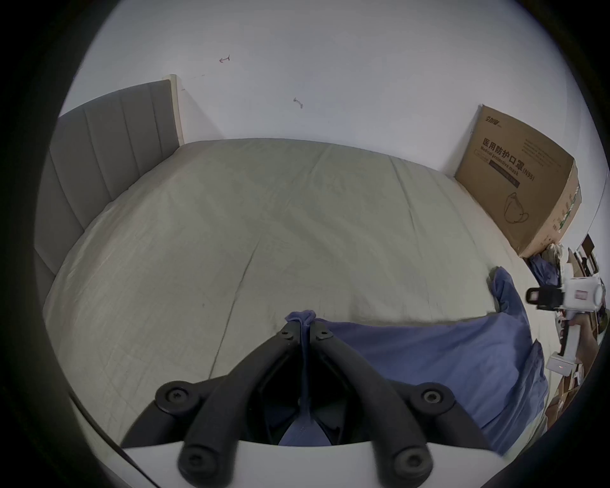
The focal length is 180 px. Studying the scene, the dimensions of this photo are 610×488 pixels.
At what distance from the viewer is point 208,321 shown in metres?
0.184

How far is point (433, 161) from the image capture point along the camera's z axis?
29.46 inches

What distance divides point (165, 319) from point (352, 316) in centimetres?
24.2

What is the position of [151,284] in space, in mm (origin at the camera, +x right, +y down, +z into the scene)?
(-230, 59, 200)

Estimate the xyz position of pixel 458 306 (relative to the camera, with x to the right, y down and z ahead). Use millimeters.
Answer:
(261, 105, 222)

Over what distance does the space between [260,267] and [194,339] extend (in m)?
0.131

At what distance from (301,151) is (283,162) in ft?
0.432

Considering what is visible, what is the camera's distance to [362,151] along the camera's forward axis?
27.57 inches

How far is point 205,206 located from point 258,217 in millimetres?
123

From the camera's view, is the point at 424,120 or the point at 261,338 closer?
the point at 261,338

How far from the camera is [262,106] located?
24.54 inches

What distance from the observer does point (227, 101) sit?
0.591 metres

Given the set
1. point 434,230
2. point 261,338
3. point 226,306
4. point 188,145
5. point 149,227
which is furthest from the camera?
point 188,145

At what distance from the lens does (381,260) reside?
0.908 ft

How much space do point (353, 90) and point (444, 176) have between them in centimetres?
61.9

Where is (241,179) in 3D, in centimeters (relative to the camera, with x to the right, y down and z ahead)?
(-16.2, -16.6, 41.8)

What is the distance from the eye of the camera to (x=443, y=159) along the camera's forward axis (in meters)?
0.729

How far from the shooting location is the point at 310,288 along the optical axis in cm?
23.1

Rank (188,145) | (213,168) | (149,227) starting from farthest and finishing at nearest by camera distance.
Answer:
(188,145) → (213,168) → (149,227)

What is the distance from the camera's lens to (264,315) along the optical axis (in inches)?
7.88

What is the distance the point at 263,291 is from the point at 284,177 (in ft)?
1.035

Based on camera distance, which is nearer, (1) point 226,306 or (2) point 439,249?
(1) point 226,306

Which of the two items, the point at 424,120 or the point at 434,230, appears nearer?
the point at 434,230
